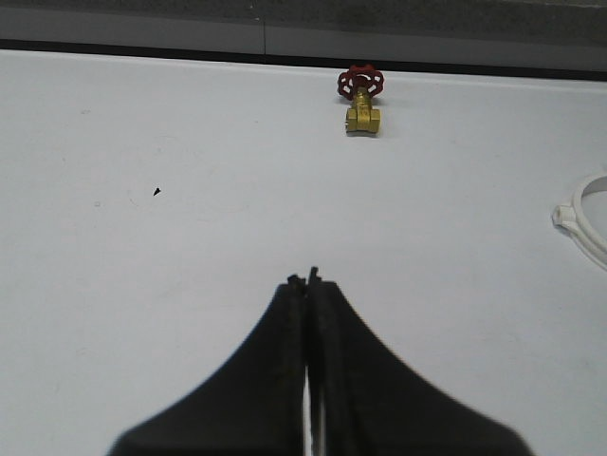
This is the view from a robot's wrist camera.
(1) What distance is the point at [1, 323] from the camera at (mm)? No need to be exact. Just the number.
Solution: 331
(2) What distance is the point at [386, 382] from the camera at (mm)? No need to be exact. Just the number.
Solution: 75
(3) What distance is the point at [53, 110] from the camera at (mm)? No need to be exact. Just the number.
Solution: 497
